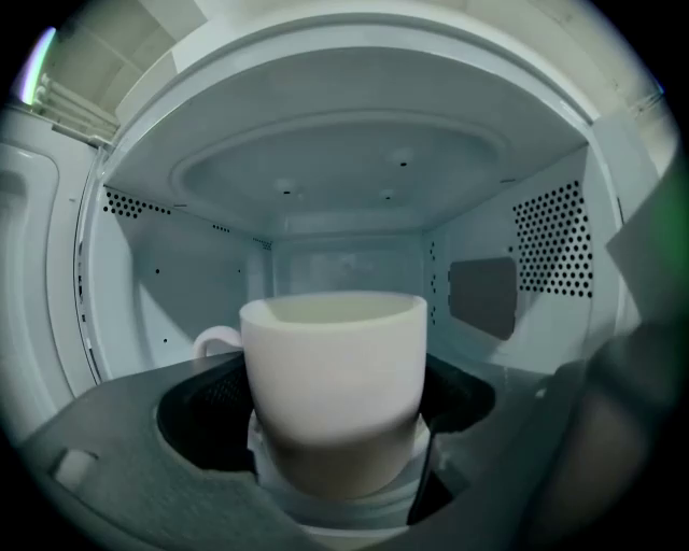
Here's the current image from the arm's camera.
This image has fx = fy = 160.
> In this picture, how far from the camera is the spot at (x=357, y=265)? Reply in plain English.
From the lens, the spot at (x=357, y=265) is about 29.6 cm away.
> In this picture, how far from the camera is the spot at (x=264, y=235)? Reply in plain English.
From the lens, the spot at (x=264, y=235) is about 26.5 cm away.
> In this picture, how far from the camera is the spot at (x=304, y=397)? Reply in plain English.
From the lens, the spot at (x=304, y=397) is about 5.4 cm away.
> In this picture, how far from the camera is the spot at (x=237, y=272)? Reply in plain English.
From the lens, the spot at (x=237, y=272) is about 23.2 cm away.
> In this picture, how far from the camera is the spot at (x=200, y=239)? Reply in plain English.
From the lens, the spot at (x=200, y=239) is about 15.7 cm away.
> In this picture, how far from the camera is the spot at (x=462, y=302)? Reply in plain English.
From the lens, the spot at (x=462, y=302) is about 17.0 cm away.
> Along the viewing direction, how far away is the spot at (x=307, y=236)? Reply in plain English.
The distance from the camera to the spot at (x=307, y=236) is 28.2 cm.
